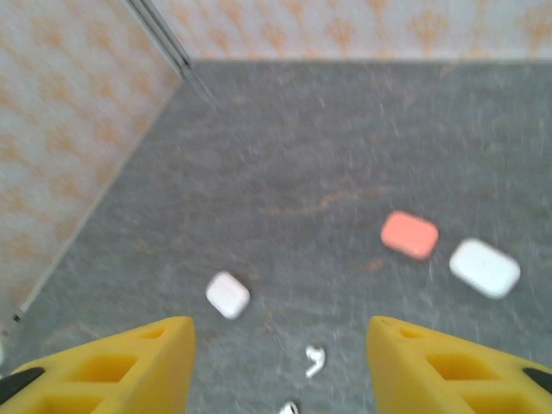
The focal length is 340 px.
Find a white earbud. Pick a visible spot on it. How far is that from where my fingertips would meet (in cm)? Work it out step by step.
Where the fingertips would meet: pixel (280, 331), depth ≈ 9.3 cm
White earbud: pixel (315, 354), depth ≈ 37.2 cm
Forward = object depth - fingertip depth = 37.2 - 9.3 = 27.9 cm
Right of the fingertips ≈ 3.9 cm
Down from the fingertips ≈ 13.1 cm
Total distance = sqrt(forward^2 + right^2 + down^2) = sqrt(27.9^2 + 3.9^2 + 13.1^2) = 31.1 cm
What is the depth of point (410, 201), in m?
0.422
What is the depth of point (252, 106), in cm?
62.9
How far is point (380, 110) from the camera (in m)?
0.510
